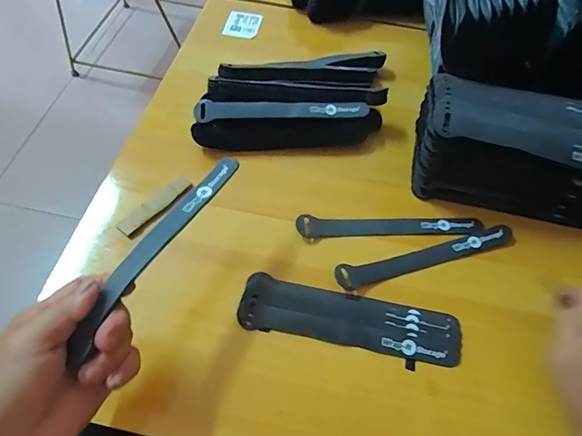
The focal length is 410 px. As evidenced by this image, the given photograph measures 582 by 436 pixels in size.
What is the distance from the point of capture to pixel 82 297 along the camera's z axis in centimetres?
26.8

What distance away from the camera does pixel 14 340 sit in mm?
242

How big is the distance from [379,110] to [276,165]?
15.8cm

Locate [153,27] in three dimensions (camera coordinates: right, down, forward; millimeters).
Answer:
(-551, -765, 1633)

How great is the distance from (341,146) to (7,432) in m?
0.41

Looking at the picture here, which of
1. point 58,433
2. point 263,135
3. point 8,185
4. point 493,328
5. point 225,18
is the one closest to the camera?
point 58,433

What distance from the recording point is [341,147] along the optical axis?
1.631 feet

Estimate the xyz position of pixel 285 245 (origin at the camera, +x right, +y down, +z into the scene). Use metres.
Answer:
(-0.006, 0.028, 0.417)

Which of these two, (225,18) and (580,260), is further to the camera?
(225,18)

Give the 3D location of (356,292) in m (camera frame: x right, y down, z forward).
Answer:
(0.062, 0.072, 0.389)

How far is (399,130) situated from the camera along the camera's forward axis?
0.51 m

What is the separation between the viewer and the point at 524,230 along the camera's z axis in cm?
43.9

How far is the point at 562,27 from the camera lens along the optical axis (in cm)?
41.1

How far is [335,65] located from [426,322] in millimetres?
349

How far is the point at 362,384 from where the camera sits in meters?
0.35

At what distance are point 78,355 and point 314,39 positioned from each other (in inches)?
21.56

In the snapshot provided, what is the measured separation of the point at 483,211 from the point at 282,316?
252 mm

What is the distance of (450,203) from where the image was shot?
1.489ft

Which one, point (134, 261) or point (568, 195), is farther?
point (568, 195)

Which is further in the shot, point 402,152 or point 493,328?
point 402,152

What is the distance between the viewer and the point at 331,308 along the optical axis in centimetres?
38.0

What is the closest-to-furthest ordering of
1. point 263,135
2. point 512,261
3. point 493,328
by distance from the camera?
1. point 493,328
2. point 512,261
3. point 263,135

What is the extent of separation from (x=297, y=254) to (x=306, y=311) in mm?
61
